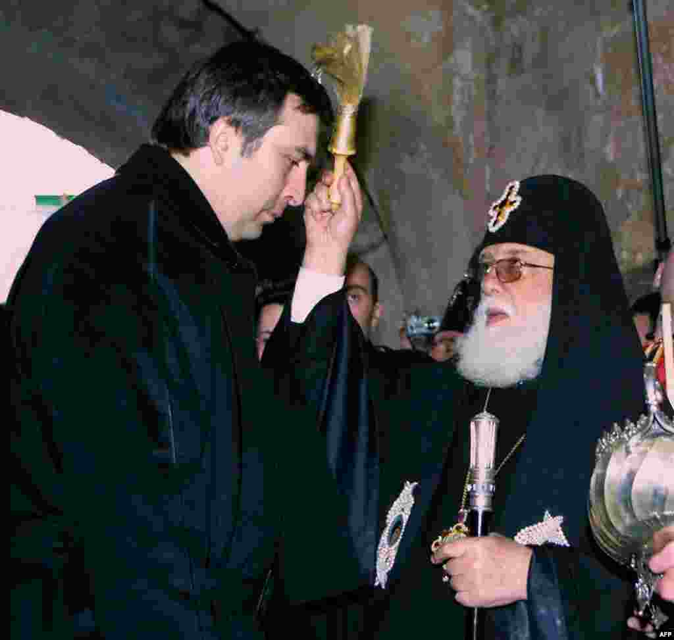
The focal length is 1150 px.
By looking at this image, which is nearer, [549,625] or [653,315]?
[549,625]

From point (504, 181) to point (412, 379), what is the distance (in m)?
2.62

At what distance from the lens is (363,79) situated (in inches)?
127

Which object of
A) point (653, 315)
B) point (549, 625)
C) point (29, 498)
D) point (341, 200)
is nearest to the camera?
point (29, 498)

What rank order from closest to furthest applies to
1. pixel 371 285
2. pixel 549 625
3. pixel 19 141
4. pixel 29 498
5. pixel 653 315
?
pixel 29 498 < pixel 549 625 < pixel 653 315 < pixel 371 285 < pixel 19 141

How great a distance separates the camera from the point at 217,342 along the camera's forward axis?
239 centimetres

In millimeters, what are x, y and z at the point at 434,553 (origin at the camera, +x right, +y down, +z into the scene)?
(261, 624, 3059)

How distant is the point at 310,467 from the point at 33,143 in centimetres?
587

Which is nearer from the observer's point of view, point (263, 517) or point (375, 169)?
point (263, 517)

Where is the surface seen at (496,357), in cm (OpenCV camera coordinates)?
(51, 12, 368)

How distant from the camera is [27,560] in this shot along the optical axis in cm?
223

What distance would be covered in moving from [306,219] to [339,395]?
57cm

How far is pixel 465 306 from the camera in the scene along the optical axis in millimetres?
4387

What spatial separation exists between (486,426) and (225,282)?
759 mm

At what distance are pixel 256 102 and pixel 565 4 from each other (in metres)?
3.40

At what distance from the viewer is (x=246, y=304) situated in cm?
261

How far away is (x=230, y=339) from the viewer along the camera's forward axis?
96.0 inches

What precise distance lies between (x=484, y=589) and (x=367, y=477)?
0.55m

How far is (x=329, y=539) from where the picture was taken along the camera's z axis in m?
3.04

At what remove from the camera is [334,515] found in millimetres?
3088

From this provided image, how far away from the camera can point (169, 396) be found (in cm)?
224

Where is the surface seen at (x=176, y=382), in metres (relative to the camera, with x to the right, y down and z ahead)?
(-0.32, 0.12, 2.27)

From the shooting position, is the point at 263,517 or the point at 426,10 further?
the point at 426,10
